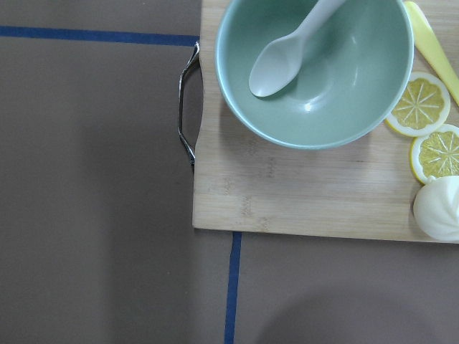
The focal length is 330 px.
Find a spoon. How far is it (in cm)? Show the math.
Pixel: (426, 42)
Edges: (424, 57), (441, 48)
Size in the image = sqrt((441 - 424)^2 + (57 - 48)^2) = 19 px
True size: about 1.6 cm
Distance from the camera = focal length * true size / size in the image = 330 * 1.6 / 19 = 27.8 cm
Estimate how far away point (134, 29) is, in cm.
32.1
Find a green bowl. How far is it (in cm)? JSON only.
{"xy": [351, 80], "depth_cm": 27.4}
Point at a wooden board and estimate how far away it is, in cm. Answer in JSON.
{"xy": [354, 190], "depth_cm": 31.4}
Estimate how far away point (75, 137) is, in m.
0.33
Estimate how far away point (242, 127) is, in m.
0.31
